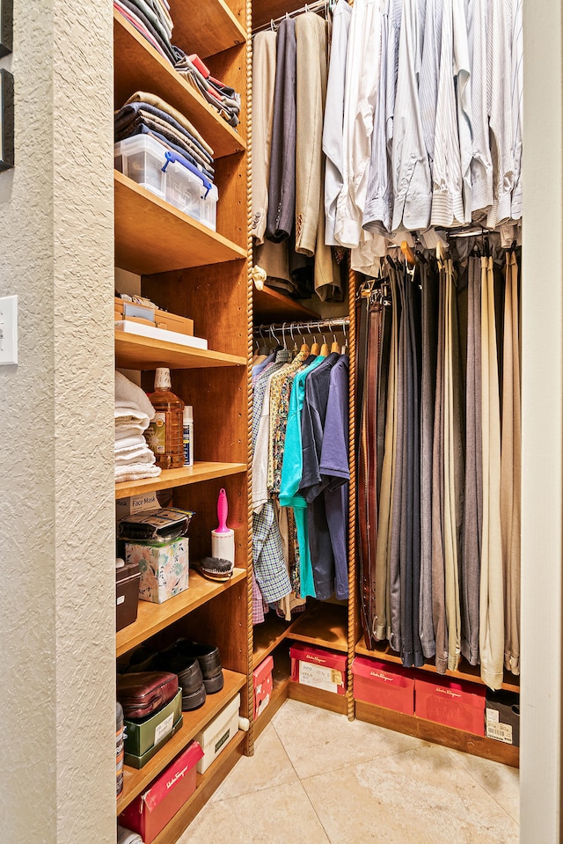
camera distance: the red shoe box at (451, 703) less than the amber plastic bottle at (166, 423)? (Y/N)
N.
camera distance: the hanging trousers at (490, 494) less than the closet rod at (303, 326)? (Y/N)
Y.
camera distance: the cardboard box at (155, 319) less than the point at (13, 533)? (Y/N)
N.
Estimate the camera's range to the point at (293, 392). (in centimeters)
Around 150.8cm.
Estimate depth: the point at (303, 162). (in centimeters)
149.5cm.
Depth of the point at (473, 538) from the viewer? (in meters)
Roughly 1.459m.
